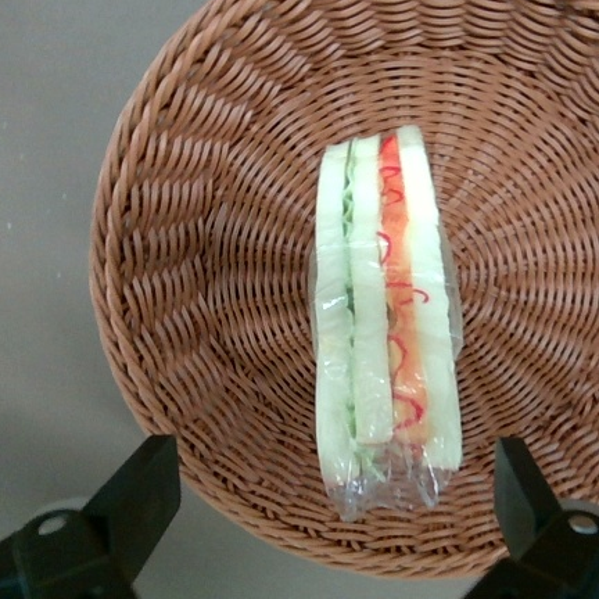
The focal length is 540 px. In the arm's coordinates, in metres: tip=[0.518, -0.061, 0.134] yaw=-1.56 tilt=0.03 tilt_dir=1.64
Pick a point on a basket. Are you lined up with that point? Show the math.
Basket: at (594, 175)
Where the gripper would land: (344, 427)
Gap right in the image ~ 0.115 m
Gap up in the image ~ 0.081 m
Image right, in the arm's axes = (cos(yaw), sin(yaw)) = (cos(-1.56), sin(-1.56)) = (0.011, -1.000)
Image up, in the arm's axes = (-sin(yaw), cos(yaw)) = (1.000, 0.011)
Move = gap right * image right + gap up * image up = 0.115 * (0.011, -1.000) + 0.081 * (1.000, 0.011) = (0.082, -0.114) m
Goal = tip + move = (0.518, -0.061) + (0.082, -0.114) = (0.600, -0.175) m
Length of the move = sqrt(0.082**2 + (-0.114)**2) = 0.140 m
Lined up (within 0.02 m)? 0.140 >= 0.02, so no
